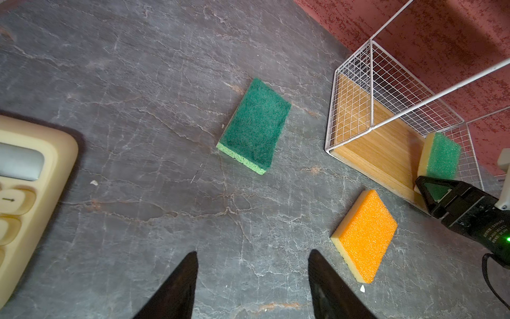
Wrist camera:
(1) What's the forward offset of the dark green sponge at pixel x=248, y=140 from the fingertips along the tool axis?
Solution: That'd be 150 millimetres.
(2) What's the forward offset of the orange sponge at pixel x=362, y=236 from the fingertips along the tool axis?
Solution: That'd be 119 millimetres.
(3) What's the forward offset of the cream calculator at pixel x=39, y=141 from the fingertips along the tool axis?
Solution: That'd be 73 millimetres.
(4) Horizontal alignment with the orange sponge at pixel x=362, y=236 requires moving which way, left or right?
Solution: Confirmed: right.
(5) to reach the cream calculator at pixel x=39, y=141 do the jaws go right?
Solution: No.
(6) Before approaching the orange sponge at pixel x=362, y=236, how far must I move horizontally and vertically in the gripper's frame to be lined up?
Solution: Move 158 millimetres right and 120 millimetres down.
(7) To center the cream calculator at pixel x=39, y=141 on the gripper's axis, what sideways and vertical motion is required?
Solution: Move 167 millimetres left and 35 millimetres up.
